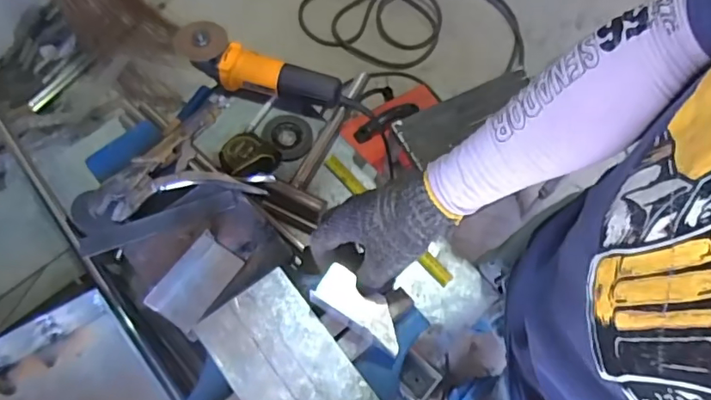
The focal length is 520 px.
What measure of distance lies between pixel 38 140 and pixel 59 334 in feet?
2.837

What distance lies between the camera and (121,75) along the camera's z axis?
4.782 feet

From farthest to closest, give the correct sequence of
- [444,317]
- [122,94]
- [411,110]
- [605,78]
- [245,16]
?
[245,16] → [122,94] → [411,110] → [444,317] → [605,78]

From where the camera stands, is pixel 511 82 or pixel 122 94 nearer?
pixel 511 82

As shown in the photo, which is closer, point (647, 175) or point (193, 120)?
point (647, 175)

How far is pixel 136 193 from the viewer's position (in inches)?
25.32

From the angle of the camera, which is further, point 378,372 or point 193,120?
point 193,120

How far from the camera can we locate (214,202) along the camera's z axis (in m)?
0.642

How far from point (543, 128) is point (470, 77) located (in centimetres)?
130.9

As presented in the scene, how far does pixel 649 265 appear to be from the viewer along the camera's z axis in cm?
30.6

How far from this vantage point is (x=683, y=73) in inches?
13.70

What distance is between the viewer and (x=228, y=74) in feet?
2.874

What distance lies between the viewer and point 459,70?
64.96 inches

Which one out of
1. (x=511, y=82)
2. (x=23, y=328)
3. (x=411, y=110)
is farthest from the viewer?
(x=411, y=110)

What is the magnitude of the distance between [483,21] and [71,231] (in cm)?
145.0

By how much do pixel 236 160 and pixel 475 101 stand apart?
55.0cm

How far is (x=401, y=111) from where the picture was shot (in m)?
1.290

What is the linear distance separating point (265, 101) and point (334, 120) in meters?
0.131

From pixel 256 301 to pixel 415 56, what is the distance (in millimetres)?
1298

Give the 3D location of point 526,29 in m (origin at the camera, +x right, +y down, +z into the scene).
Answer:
(0.563, -0.560, 1.687)

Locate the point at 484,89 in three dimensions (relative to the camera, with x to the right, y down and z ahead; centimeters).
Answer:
(28.0, -24.1, 111.5)

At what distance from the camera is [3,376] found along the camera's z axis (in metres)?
0.673

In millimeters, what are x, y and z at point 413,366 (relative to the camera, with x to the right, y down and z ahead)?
(81, 231, 715)
